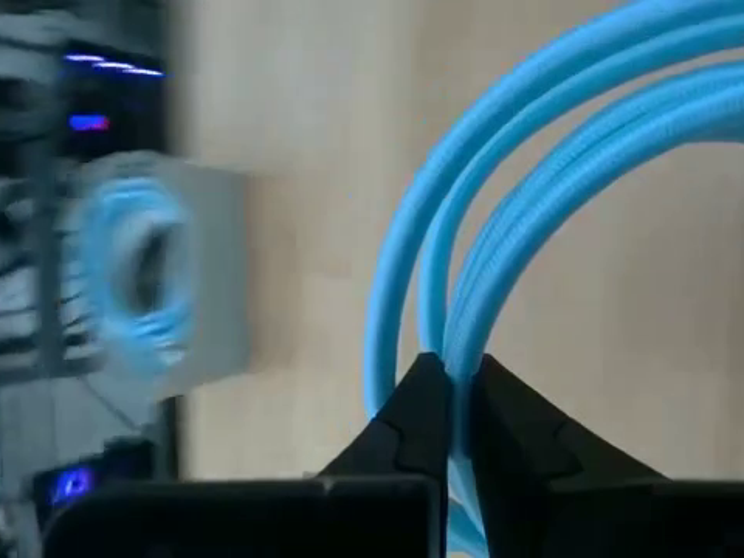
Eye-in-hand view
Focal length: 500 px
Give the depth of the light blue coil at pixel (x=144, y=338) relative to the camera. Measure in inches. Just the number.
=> 15.9
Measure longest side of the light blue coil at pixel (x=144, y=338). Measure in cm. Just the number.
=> 15.8
